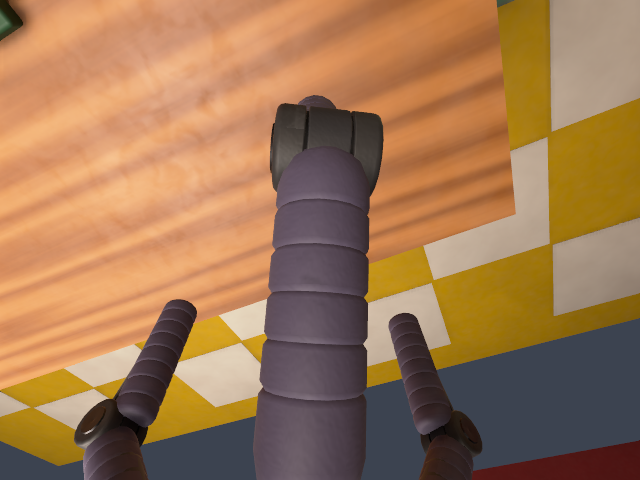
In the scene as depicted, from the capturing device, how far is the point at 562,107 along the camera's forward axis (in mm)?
1226

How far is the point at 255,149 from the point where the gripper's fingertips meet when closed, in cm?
25.6

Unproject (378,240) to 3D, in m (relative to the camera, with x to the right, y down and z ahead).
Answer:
(0.078, 0.001, 0.428)

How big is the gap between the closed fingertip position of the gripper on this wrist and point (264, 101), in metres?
0.250

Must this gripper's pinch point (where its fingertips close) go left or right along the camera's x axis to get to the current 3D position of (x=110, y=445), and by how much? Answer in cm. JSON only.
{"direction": "left", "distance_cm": 5.1}

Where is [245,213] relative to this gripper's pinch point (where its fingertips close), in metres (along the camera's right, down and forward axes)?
(-0.085, -0.043, 0.269)

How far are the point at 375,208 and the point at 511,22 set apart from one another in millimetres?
1116

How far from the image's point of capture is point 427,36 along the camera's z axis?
11.62 inches

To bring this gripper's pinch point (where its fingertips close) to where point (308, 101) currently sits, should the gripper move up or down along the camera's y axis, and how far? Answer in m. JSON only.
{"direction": "up", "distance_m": 0.047}

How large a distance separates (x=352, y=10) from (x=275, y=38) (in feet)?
0.238

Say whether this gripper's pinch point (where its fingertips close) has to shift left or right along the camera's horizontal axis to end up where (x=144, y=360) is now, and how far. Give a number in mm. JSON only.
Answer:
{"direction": "left", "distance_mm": 54}

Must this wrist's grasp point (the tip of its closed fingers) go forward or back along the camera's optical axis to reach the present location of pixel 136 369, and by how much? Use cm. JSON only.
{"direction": "back", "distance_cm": 2.0}

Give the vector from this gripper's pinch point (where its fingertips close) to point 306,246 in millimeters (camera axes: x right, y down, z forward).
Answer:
(6, -9, -90)

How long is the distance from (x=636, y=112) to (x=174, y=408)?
3179 mm

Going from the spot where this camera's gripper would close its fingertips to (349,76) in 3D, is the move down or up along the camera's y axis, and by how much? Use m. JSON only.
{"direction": "up", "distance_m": 0.170}

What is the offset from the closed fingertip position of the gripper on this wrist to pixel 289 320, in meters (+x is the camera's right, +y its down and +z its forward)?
(0.004, -0.001, -0.092)

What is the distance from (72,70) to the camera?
11.97 inches

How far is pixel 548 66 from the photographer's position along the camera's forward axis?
1.149 m

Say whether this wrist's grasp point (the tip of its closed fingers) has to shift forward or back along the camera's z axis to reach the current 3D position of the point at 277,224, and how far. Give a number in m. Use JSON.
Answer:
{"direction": "back", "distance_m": 0.087}

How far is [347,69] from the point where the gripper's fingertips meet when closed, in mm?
252
